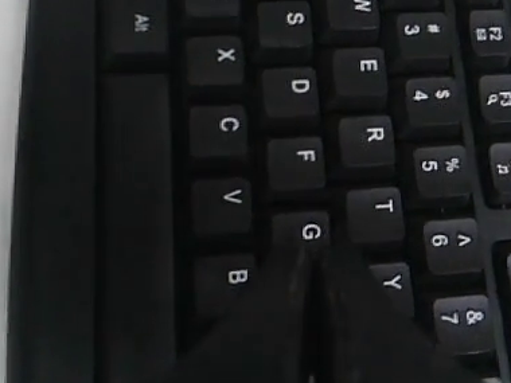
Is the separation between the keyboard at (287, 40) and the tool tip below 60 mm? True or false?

false

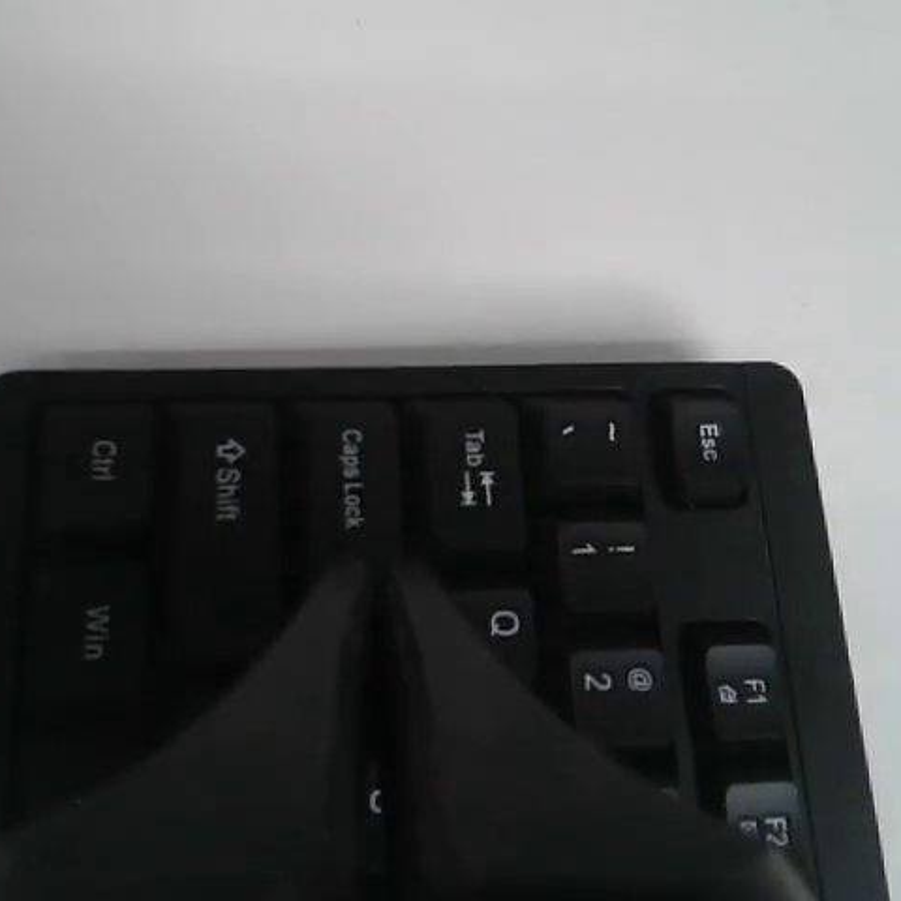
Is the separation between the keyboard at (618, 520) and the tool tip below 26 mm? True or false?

false

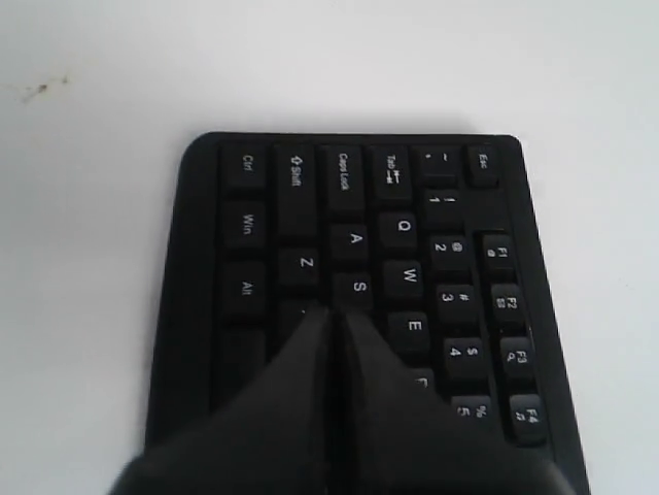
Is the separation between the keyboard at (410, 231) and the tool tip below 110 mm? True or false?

true

